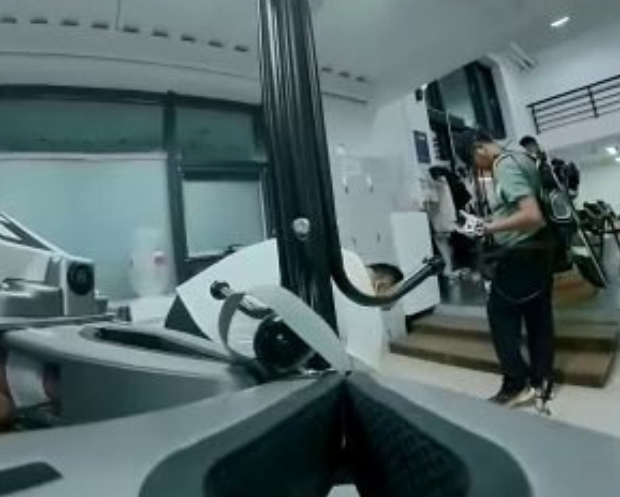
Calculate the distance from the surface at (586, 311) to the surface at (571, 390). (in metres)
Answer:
approx. 0.898 metres
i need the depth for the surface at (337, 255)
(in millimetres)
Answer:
approx. 256 millimetres
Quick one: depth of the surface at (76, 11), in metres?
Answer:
approx. 1.715 metres
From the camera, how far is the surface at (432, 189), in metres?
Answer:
approx. 3.585 metres
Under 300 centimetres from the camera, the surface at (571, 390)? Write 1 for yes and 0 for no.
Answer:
1
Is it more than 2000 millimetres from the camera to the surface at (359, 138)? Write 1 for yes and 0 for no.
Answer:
1
